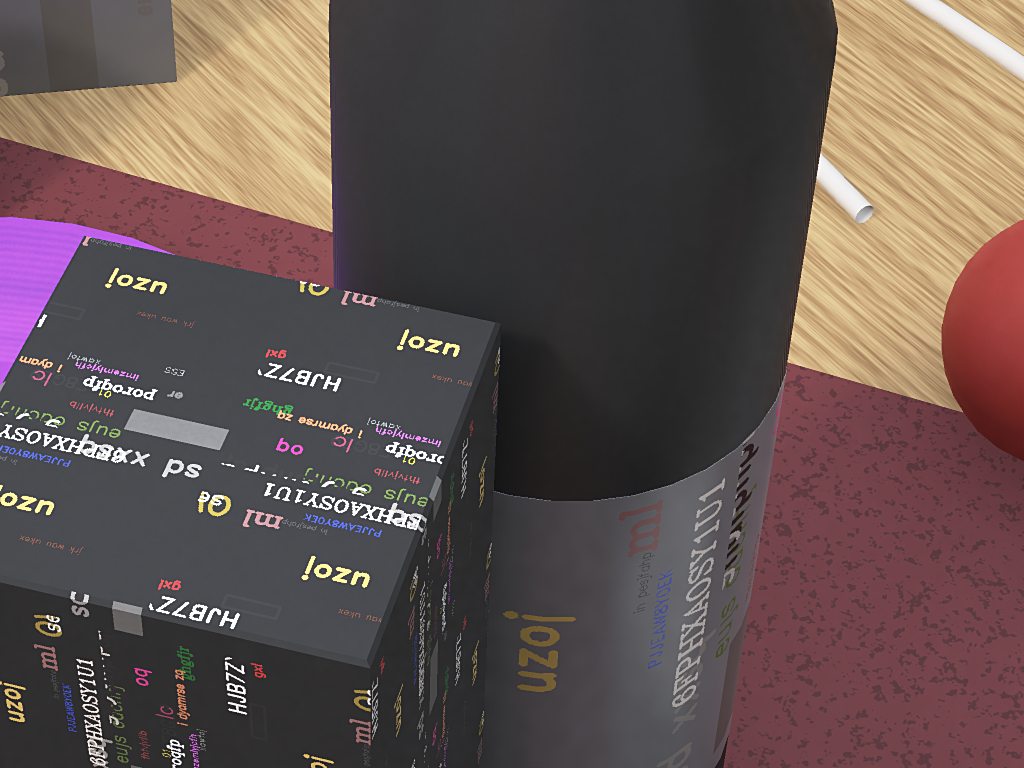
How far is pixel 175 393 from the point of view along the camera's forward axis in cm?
42.3

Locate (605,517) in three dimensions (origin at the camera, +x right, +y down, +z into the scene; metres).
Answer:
(0.017, 0.025, 0.484)

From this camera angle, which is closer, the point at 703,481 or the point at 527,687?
the point at 703,481

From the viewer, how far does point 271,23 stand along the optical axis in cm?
82.2

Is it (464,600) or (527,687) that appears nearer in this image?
(464,600)

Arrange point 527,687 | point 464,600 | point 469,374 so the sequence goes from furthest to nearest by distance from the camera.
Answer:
point 527,687 → point 464,600 → point 469,374

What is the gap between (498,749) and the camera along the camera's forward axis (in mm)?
537

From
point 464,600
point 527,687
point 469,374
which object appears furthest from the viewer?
point 527,687

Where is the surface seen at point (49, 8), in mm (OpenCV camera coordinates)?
(-136, -110, 772)

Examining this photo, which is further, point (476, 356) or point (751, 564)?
point (751, 564)

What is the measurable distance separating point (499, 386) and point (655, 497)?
0.042m

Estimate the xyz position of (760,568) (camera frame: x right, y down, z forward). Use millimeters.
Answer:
(64, 47, 673)

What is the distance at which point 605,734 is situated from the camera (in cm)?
53.4

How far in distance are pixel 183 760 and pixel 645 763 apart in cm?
15.4

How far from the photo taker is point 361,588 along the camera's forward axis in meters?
0.397

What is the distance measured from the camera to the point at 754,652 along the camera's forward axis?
25.74 inches

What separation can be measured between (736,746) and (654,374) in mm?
198

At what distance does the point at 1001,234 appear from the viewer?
26.96 inches

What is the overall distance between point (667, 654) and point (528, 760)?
0.039m

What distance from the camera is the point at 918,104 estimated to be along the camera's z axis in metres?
0.806

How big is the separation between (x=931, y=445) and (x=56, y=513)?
0.351m

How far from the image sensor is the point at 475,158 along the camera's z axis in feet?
1.398

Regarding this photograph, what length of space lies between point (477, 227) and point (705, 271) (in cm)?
4.0
